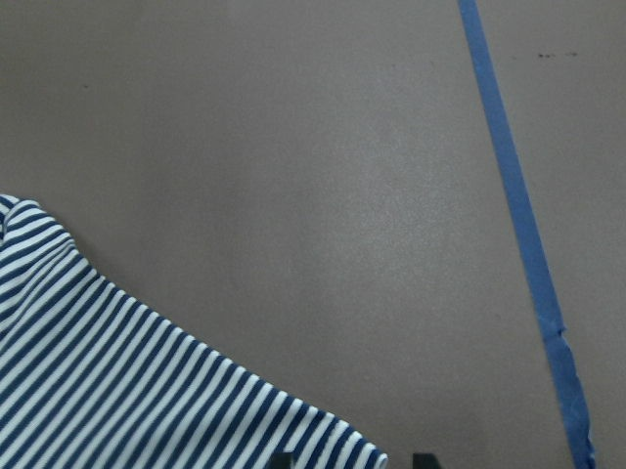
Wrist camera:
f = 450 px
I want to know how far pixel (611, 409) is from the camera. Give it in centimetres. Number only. 16.8
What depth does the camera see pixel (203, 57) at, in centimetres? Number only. 25.7
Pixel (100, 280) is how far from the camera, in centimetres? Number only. 19.9
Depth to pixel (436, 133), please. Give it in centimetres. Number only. 22.7
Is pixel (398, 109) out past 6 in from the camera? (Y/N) Y
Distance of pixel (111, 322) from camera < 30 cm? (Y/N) Y
